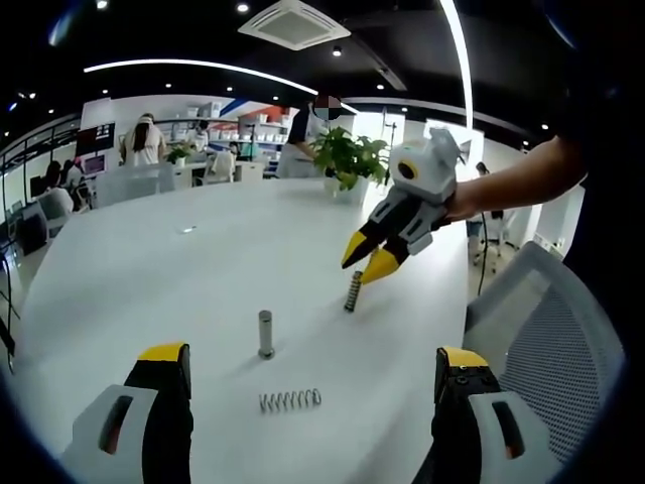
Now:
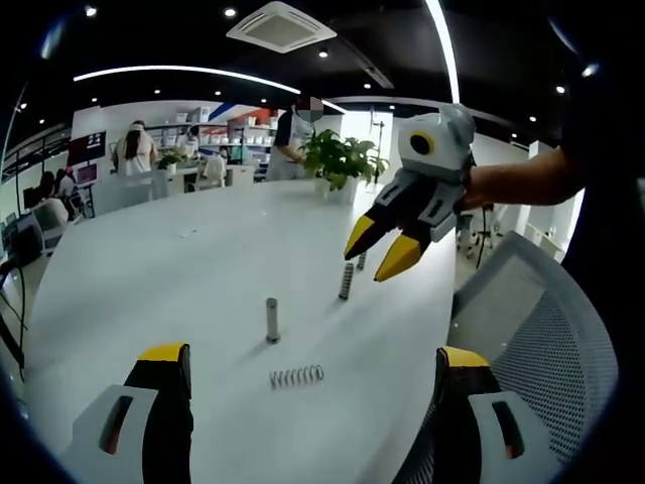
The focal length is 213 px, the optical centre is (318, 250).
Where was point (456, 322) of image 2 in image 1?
[470, 335]
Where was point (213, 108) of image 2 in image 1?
[224, 104]
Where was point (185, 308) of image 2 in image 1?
[176, 311]
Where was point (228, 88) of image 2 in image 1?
[239, 84]
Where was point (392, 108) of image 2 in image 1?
[405, 110]
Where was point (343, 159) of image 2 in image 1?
[354, 159]
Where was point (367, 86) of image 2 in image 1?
[380, 87]
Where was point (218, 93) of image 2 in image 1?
[229, 89]
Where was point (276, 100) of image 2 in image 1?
[288, 98]
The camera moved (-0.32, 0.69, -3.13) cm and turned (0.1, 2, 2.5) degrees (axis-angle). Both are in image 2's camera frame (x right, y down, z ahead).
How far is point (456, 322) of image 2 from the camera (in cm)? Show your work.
In image 1: (470, 335)
Lens distortion: too large to triangulate
Depth by eye: about 31.3 cm
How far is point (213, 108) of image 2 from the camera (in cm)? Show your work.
In image 1: (224, 104)
Lens distortion: too large to triangulate
Depth by eye: about 377.7 cm
